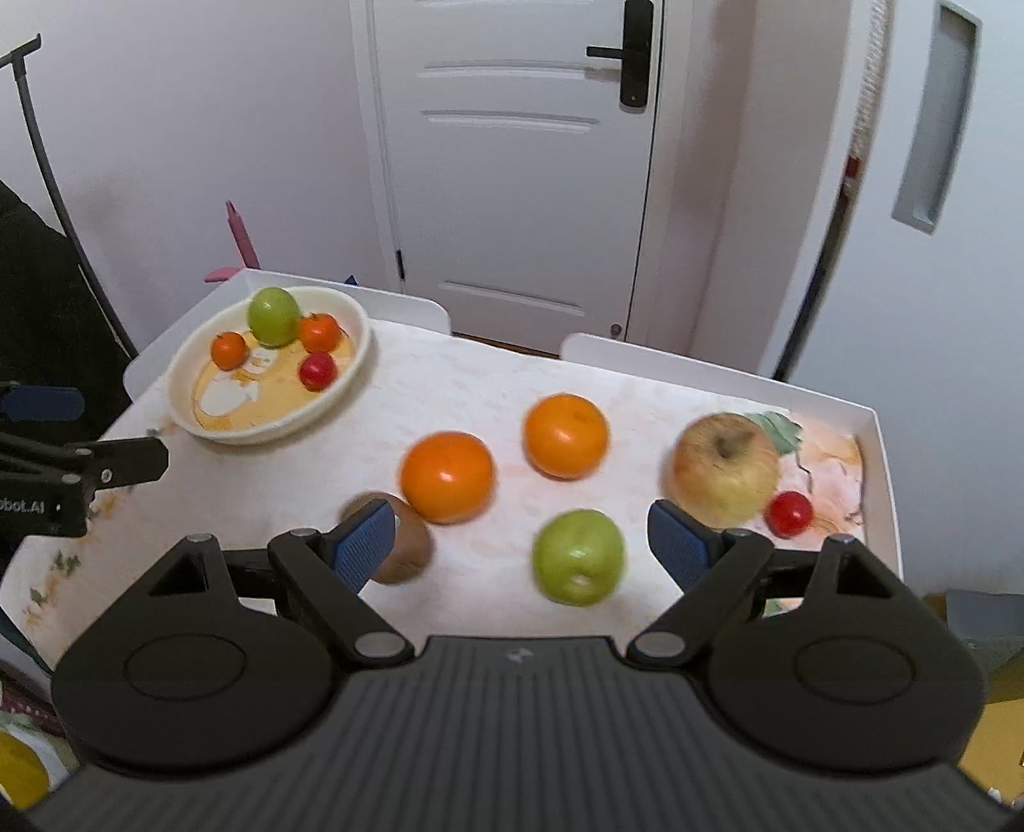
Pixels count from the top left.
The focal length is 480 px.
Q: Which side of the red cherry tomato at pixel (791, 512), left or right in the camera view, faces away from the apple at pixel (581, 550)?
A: Right.
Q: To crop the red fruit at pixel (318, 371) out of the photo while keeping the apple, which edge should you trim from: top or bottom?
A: Top.
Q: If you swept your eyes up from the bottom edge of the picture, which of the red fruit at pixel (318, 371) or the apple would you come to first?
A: The apple.
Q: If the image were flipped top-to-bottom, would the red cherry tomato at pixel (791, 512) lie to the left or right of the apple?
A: Right.
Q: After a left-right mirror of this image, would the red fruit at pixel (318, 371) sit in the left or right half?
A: Right.
